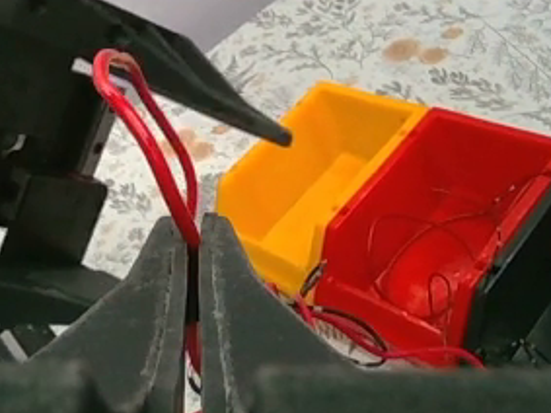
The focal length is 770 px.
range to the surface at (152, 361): 0.078 metres
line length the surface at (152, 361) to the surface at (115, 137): 0.847 metres
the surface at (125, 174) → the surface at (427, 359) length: 0.435 metres
